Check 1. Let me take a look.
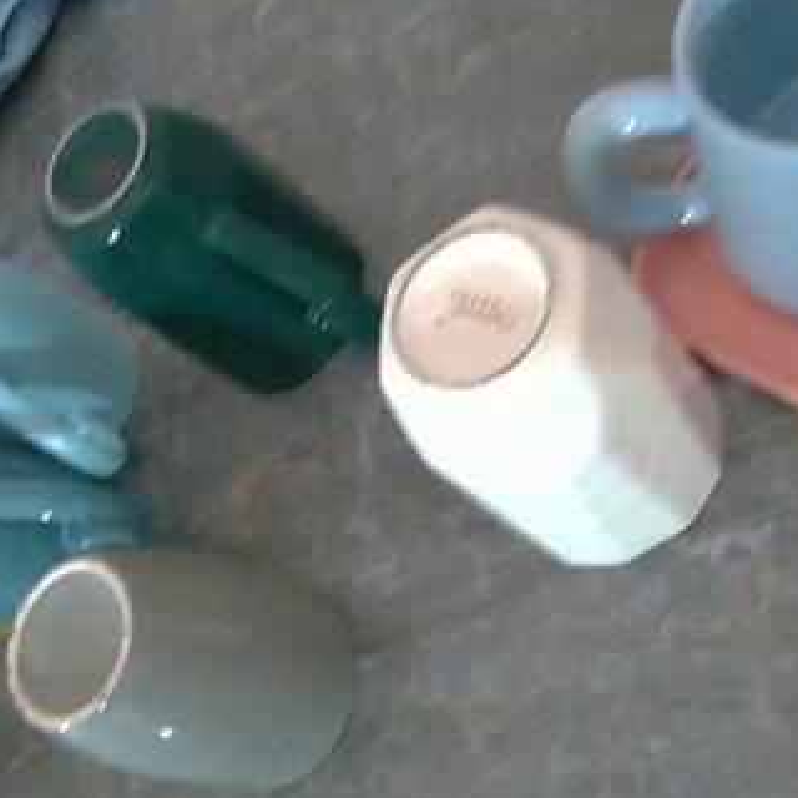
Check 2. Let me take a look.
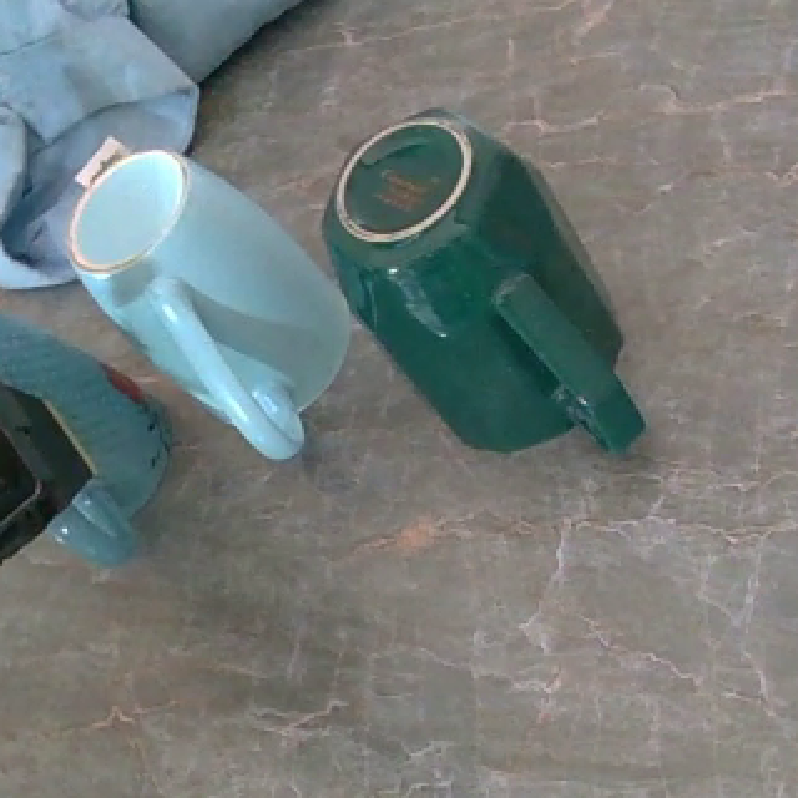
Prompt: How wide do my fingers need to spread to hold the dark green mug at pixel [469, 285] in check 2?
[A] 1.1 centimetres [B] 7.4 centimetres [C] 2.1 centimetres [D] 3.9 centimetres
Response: B

